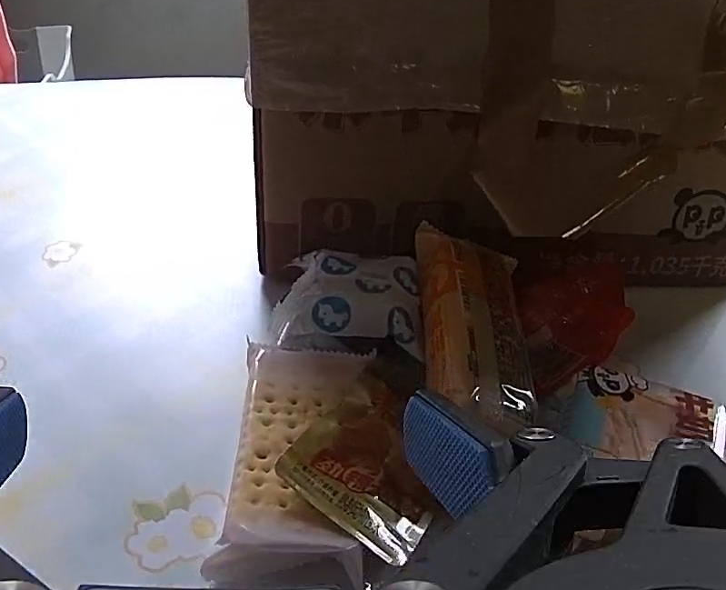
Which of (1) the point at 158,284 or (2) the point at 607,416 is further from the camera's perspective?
(1) the point at 158,284

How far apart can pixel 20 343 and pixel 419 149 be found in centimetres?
21.0

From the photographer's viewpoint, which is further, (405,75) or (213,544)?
(405,75)

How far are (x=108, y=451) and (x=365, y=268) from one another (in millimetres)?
137

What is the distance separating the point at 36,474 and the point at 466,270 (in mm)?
200

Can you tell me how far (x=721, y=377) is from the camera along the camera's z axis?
1.043 feet

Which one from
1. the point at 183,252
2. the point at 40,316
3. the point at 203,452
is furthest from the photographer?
the point at 183,252

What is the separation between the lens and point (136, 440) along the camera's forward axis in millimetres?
267

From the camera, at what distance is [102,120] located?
1.585ft

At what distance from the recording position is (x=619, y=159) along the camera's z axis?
0.298m

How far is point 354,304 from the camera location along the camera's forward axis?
0.293 metres

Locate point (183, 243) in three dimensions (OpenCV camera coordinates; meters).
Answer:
(-0.100, -0.029, 0.370)

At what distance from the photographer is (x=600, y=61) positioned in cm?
27.6

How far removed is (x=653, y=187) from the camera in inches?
12.78

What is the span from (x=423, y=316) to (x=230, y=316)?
0.316ft

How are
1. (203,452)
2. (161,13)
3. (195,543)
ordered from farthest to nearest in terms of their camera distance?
(161,13)
(203,452)
(195,543)

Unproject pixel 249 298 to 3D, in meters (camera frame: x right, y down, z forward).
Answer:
(-0.057, 0.002, 0.340)

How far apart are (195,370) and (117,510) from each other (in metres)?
0.079

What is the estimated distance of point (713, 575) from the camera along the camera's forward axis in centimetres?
6.7

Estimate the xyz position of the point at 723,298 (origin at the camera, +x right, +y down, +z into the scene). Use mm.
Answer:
(218, 6, 367)

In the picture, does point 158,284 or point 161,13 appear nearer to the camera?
point 158,284

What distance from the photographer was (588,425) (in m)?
0.240

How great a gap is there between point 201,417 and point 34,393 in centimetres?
7.8
